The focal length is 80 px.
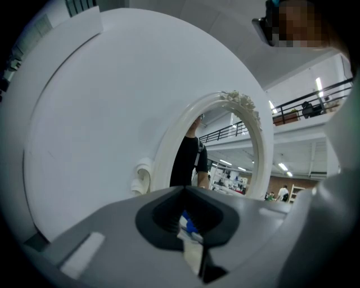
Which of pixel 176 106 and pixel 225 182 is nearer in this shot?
pixel 176 106

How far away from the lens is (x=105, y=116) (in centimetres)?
20.0

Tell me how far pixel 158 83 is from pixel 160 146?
206mm

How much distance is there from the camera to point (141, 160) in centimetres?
21.7

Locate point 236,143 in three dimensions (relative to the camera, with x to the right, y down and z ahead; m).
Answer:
(2.112, -0.046, 3.027)

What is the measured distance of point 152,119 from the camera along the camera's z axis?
0.764ft

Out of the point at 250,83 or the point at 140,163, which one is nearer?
the point at 140,163

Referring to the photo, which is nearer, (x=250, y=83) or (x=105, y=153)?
(x=105, y=153)

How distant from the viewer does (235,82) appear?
0.369 metres

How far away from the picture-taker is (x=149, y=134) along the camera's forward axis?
23.1 centimetres

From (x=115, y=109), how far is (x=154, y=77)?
0.169 meters

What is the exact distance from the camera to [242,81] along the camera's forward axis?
0.420 m

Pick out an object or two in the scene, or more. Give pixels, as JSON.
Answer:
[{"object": "mirror", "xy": [225, 151]}]

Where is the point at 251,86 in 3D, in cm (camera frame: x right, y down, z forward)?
(51.2, -42.9, 45.6)

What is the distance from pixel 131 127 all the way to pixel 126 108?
0.064 m

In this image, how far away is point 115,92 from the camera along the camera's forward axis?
0.206 metres

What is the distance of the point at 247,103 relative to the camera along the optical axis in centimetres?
31.2

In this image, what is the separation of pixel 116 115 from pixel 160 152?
0.174 meters
